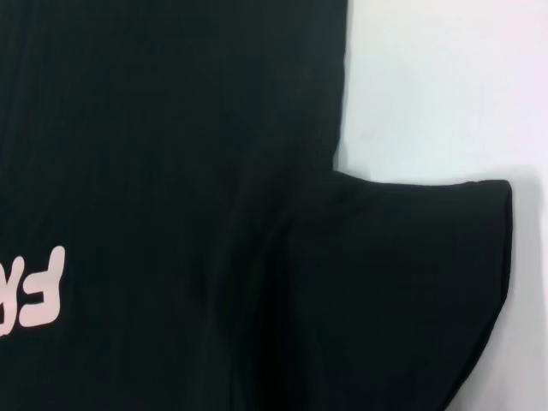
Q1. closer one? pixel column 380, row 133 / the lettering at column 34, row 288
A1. pixel column 380, row 133

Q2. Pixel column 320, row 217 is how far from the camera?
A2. 24.0 cm

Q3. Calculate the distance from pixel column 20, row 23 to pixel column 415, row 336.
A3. 40.7 cm

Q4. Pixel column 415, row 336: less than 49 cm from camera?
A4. yep

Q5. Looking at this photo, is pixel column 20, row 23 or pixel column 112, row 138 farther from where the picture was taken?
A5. pixel column 20, row 23

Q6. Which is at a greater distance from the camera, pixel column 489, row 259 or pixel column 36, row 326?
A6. pixel column 36, row 326

